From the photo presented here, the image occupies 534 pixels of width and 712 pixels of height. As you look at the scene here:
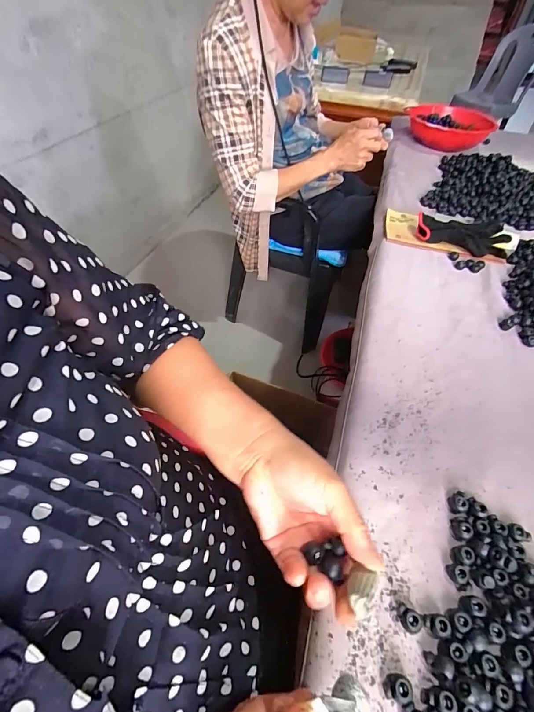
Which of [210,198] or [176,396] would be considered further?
[210,198]

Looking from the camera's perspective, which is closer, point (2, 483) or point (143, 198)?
point (2, 483)

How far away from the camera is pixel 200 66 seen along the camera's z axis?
673mm

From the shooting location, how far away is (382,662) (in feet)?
0.850

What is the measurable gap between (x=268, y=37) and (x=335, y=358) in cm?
71.9

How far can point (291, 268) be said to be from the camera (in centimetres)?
101.8

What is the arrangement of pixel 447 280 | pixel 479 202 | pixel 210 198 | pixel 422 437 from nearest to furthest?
1. pixel 422 437
2. pixel 447 280
3. pixel 479 202
4. pixel 210 198

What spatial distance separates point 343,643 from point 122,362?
0.280m

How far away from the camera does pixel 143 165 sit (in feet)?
5.498

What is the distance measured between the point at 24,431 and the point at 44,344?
45 mm

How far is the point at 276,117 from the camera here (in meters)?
0.773

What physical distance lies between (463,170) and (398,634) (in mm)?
999

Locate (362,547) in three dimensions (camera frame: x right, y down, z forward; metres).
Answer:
(0.063, 0.126, 0.225)

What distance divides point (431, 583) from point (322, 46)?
279.6 centimetres

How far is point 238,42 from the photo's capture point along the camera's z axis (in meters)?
0.662

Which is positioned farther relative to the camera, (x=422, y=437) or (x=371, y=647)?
(x=422, y=437)

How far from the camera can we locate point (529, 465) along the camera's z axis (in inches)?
14.41

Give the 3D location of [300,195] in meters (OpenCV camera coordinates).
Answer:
(0.083, -0.400, 0.849)

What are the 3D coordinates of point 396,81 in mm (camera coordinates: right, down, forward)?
(704, -1490, 1847)

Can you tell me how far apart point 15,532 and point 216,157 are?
2.581 ft

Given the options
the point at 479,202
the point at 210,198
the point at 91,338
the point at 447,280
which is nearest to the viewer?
the point at 91,338

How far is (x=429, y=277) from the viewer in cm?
57.0

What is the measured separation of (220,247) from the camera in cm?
165.8
